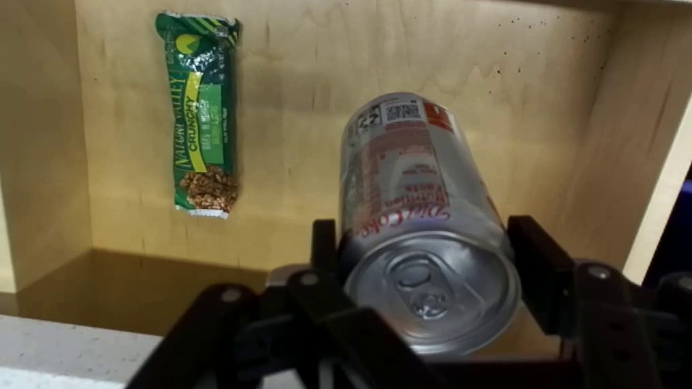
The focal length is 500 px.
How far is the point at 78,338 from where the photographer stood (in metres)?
0.250

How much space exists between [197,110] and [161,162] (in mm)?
63

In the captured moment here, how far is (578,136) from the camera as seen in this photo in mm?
337

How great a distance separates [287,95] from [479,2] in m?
0.132

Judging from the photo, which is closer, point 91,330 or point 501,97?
point 91,330

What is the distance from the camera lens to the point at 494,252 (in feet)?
0.480

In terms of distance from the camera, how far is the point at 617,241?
283mm

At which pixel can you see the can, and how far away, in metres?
(413, 170), 0.165 metres

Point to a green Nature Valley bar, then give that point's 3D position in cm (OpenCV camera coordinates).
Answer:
[201, 117], at (-9.0, -4.8, 30.8)

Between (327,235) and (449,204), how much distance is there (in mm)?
38

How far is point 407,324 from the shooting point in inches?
6.15

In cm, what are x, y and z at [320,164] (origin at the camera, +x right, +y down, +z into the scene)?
(-1.8, -2.1, 34.5)

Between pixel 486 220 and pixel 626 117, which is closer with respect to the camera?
pixel 486 220

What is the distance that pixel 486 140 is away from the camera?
339 mm

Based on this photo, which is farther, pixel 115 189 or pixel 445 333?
pixel 115 189

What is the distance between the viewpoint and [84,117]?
336 mm

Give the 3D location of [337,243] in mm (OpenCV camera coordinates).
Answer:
(-3, 16, 159)

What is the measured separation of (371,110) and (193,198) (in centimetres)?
17.1

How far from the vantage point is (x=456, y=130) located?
199 millimetres
